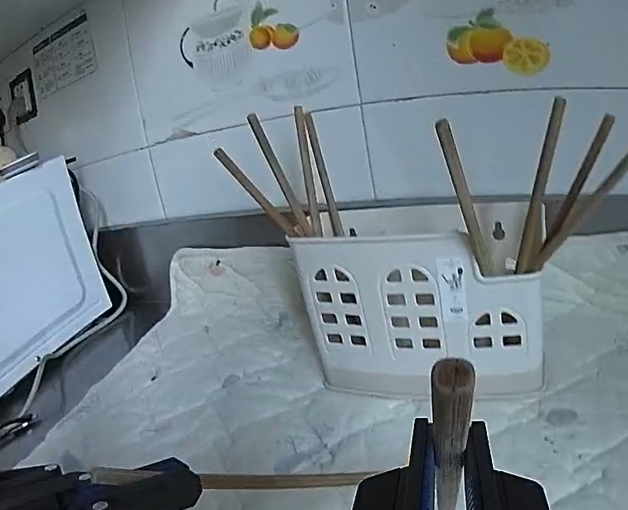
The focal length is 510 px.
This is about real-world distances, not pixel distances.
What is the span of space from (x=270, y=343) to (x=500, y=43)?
1.271 feet

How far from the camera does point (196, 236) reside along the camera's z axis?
69.4 centimetres

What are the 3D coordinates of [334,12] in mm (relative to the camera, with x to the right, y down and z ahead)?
(9, -260, 506)

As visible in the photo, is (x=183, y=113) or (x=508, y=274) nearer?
(x=508, y=274)

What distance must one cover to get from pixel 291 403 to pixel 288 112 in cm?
32.5

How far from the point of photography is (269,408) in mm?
438

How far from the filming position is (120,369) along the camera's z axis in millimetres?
584

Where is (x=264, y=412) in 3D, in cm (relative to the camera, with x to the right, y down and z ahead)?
(-4.7, 13.6, 43.4)

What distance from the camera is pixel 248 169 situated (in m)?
0.634

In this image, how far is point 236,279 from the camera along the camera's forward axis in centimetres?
65.2

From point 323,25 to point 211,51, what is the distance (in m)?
0.157

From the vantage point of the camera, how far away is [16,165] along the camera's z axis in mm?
600

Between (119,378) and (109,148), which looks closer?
(119,378)

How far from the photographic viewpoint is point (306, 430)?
0.398m

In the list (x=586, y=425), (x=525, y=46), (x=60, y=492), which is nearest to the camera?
(x=60, y=492)

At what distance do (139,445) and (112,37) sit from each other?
0.548m

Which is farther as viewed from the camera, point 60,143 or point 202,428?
point 60,143

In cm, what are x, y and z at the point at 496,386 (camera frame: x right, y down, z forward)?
(14.2, 10.4, 37.5)

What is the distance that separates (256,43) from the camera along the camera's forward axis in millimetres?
560

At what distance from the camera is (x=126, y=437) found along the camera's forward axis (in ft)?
1.458

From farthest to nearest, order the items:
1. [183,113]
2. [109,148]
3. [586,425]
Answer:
[109,148] > [183,113] > [586,425]

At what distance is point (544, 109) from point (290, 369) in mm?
354

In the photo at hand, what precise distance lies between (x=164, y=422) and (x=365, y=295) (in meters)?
0.233
